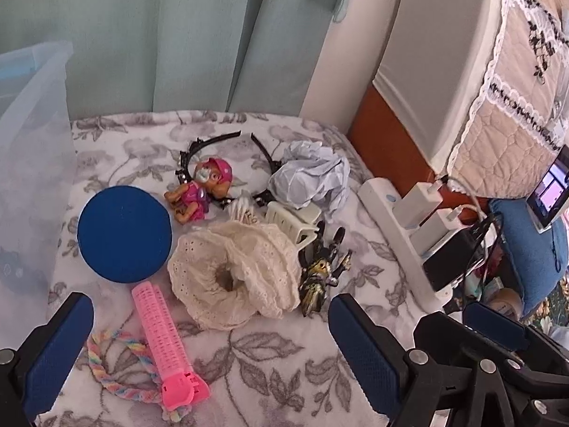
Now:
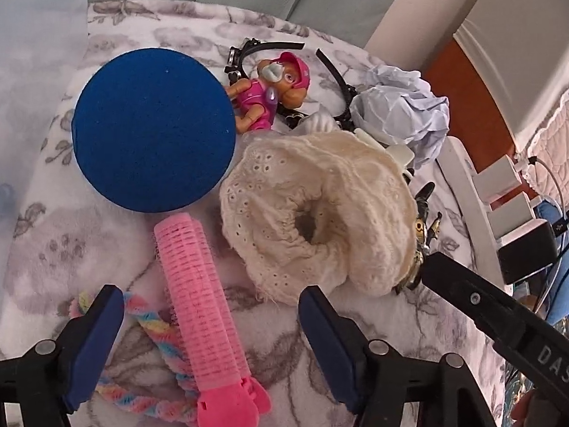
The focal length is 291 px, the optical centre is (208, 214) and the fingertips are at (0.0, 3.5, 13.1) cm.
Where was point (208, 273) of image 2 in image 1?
[162, 314]
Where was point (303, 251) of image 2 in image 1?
[221, 296]
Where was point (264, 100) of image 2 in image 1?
[197, 198]
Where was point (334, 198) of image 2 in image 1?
[231, 262]
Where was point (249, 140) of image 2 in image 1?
[187, 229]
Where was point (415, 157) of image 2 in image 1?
[323, 211]
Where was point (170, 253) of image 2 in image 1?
[140, 304]
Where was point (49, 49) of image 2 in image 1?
[49, 166]
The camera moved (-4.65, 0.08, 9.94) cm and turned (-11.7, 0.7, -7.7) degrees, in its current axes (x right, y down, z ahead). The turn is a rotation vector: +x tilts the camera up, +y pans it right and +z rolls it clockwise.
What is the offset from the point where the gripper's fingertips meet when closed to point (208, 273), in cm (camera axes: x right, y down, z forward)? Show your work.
Same point in image 1: (162, 314)
Lens distortion: too large to triangulate
Depth: about 13.4 cm
Right of the camera = (x - centre x) * depth / focal length = (208 - 208) * 13.4 / 291 = 0.0 cm
Down from the camera = (y - centre y) * depth / focal length = (273 - 214) * 13.4 / 291 = 2.7 cm
Offset = (right, down, depth) - fingertips = (0.0, 2.7, 13.4) - (0.0, 3.5, 13.1) = (0.0, -0.8, 0.3) cm
Between the fingers? maybe
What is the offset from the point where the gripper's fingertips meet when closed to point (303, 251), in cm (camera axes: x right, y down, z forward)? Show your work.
Same point in image 1: (221, 296)
Lens distortion: small
With the camera's turn undone = (221, 296) rotated by (11.7, -0.7, 7.7) degrees = (210, 235)
Disparity in x = 210 - 303 = -93 px
Pixels from centre = 210 - 208 = 2 px
Depth = (focal length * move right - pixels from centre * move ahead) / disparity = (291 * (-4.65) - 2 * 9.94) / (-93) = (-1353.15 - 19.88) / (-93) = -1373.03 / (-93) = 14.8 cm
Right of the camera: about 5.0 cm
Down from the camera: about 2.0 cm
Offset = (right, down, depth) - fingertips = (5.0, 2.0, 14.8) - (0.0, 3.5, 13.1) = (5.0, -1.5, 1.7) cm
Between the fingers? no
